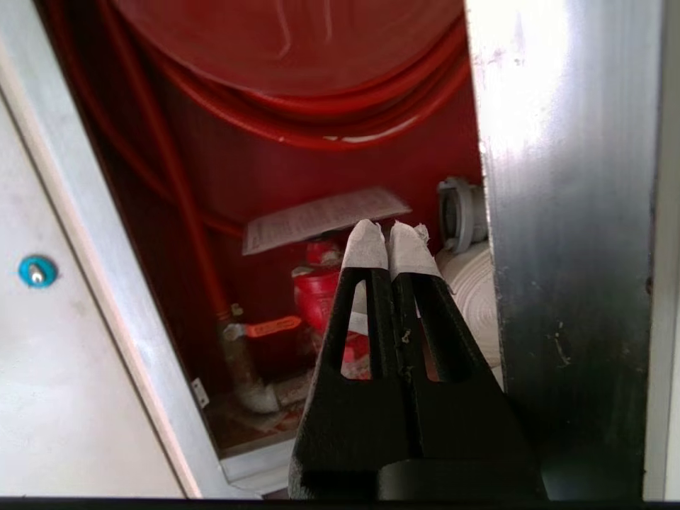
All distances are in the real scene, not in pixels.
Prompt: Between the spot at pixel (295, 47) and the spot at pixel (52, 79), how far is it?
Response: Roughly 23.4 cm

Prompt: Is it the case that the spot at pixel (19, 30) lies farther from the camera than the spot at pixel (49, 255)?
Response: Nope

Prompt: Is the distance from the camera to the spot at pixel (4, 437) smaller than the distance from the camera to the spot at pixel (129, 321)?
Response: Nope

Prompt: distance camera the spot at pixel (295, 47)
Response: Roughly 45.2 cm

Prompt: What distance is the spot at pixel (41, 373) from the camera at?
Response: Roughly 72.3 cm

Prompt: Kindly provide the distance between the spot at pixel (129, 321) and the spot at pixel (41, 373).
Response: Roughly 32.1 cm

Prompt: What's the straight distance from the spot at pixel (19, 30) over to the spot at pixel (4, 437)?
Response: Roughly 63.7 cm

